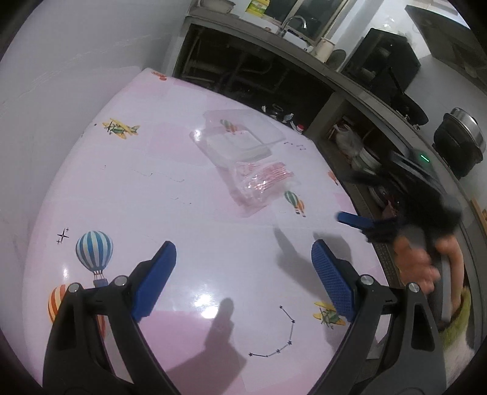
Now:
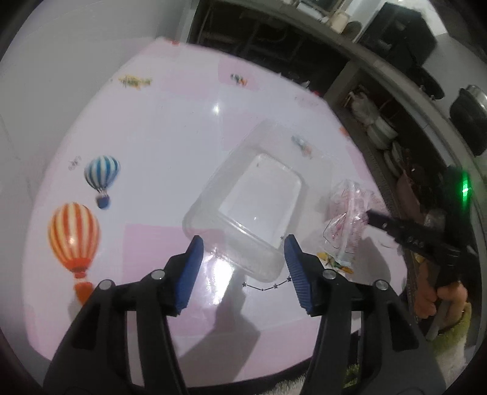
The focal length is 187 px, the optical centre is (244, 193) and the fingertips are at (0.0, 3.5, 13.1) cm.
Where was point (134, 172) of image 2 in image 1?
[125, 250]
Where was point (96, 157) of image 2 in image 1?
[87, 232]
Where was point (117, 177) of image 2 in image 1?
[111, 258]
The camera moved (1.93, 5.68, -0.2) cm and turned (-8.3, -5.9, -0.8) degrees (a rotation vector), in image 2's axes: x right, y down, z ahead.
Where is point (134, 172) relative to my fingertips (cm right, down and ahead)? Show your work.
Match in image 1: (125, 250)
Lens distortion: too large to triangulate
Estimated depth ≈ 17.2 cm
Right of the camera ≈ -11.7 cm
Down from the camera ≈ -2.3 cm
Offset = (right, down, depth) − fingertips = (-11.7, -2.3, 17.2) − (0.0, 3.5, 13.1) = (-11.7, -5.8, 4.1) cm
Would the fingertips close on that exact spot? no
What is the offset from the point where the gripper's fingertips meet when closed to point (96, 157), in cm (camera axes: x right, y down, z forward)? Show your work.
Match in image 1: (87, 232)
Lens distortion: too large to triangulate
Estimated depth ≈ 16.1 cm
Right of the camera ≈ -16.9 cm
Down from the camera ≈ -4.2 cm
Offset = (right, down, depth) − fingertips = (-16.9, -4.2, 16.1) − (0.0, 3.5, 13.1) = (-16.9, -7.7, 3.0) cm
Would the fingertips close on that exact spot? no
